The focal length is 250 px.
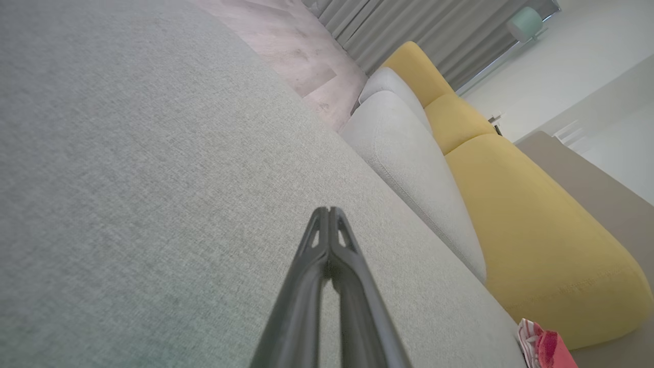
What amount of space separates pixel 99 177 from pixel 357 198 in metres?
0.229

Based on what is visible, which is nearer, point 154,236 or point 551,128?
point 154,236

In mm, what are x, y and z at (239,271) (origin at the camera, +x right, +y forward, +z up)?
(-51, 146, -45)

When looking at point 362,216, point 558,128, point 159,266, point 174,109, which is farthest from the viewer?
point 558,128

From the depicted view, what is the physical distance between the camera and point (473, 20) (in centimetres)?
283.3

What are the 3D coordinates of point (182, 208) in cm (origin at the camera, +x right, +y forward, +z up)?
(-8.4, 14.3, -0.8)

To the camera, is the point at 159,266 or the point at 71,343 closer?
the point at 71,343

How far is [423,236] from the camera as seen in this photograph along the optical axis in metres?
0.386

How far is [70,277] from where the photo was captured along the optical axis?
0.097m

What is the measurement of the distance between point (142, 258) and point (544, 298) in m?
0.926

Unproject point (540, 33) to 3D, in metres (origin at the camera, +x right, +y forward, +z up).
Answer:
(2.309, 2.555, 1.736)

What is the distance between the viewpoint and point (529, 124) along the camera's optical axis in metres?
1.693

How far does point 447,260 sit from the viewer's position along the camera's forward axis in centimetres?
40.1

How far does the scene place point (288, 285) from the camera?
0.066 metres

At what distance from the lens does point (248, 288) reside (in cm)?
14.4

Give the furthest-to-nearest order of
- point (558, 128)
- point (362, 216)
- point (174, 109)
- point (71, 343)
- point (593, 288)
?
1. point (558, 128)
2. point (593, 288)
3. point (362, 216)
4. point (174, 109)
5. point (71, 343)

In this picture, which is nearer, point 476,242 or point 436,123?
point 476,242

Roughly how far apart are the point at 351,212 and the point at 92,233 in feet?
0.669

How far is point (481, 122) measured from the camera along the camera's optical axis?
1628mm

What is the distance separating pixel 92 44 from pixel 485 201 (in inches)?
48.57

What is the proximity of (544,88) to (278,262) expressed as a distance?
8.313 ft

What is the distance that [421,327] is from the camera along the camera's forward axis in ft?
0.773

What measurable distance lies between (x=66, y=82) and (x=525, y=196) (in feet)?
3.974
